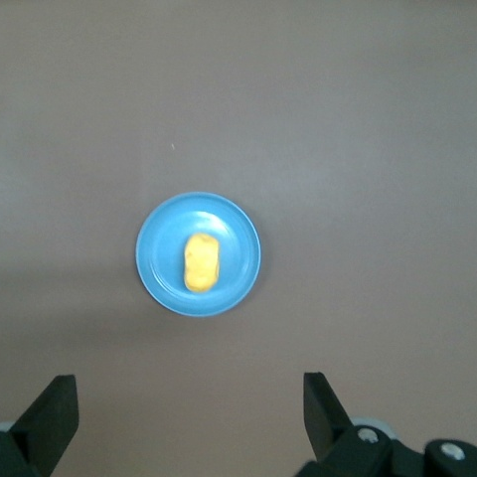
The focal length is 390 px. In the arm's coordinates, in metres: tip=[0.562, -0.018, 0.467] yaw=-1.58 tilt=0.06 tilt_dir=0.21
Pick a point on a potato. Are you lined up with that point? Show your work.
Potato: at (201, 263)
Going straight down, the gripper lands at: (210, 263)
Offset right in the picture ≈ -0.013 m
Offset up in the picture ≈ 0.001 m
Picture right, in the arm's axes = (cos(yaw), sin(yaw)) = (cos(-1.58), sin(-1.58)) = (-0.009, -1.000)
Picture up, in the arm's axes = (-sin(yaw), cos(yaw)) = (1.000, -0.009)
Move = offset right * picture right + offset up * picture up = -0.013 * (-0.009, -1.000) + 0.001 * (1.000, -0.009) = (0.001, 0.013) m
Target = tip + move = (0.562, -0.018) + (0.001, 0.013) = (0.563, -0.005) m
Length of the move = sqrt(0.001^2 + 0.013^2) = 0.013 m
Lined up (within 0.02 m)? 0.013 < 0.02, so yes
